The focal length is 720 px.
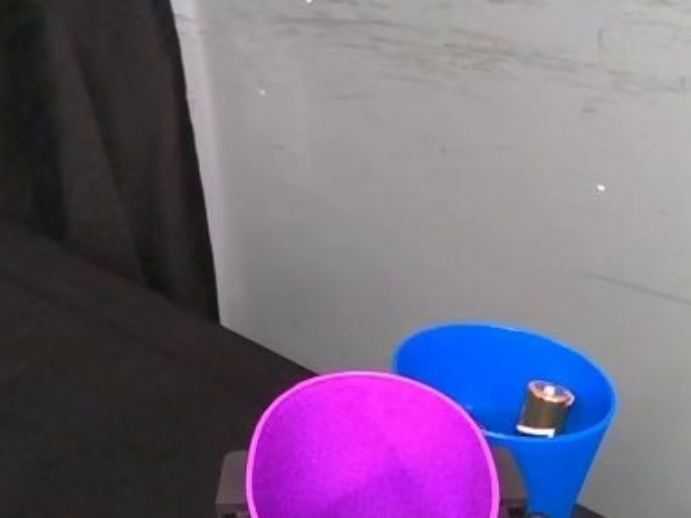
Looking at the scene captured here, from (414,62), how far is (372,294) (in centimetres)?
30.2

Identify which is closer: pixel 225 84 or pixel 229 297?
pixel 225 84

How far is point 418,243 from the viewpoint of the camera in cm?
78.8

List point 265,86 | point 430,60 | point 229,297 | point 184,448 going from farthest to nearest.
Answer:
point 229,297
point 265,86
point 430,60
point 184,448

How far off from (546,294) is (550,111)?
0.187 meters

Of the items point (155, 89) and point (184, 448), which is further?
point (155, 89)

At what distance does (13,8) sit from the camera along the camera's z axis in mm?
731

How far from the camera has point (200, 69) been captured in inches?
34.57

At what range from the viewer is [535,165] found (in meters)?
0.652

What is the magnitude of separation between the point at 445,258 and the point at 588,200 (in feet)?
0.591

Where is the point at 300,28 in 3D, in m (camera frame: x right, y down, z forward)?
(-0.049, -0.246, 0.753)

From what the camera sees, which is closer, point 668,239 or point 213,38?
point 668,239

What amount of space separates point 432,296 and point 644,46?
358 millimetres

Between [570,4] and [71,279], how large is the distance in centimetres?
48.1

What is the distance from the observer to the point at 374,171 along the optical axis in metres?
0.780

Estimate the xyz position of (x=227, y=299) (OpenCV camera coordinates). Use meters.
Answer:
(-0.180, 0.062, 1.080)

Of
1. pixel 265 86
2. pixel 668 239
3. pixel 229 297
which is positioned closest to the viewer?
pixel 668 239

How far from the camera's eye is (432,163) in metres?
0.725

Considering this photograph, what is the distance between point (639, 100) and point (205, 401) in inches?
15.88

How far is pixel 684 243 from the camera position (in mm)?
599

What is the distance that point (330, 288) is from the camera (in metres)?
0.921

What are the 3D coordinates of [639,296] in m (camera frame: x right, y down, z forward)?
(0.261, 0.033, 0.647)

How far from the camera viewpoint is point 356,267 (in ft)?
2.851
